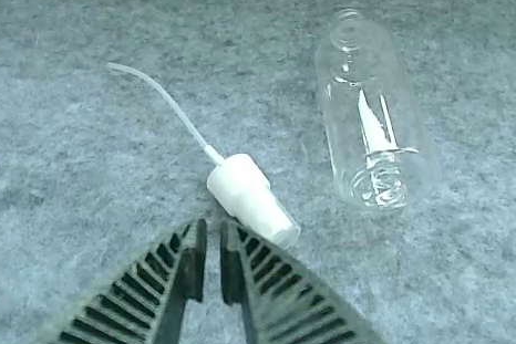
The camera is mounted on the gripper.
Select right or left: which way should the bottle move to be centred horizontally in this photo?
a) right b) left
b)
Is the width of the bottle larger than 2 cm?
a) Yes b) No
a)
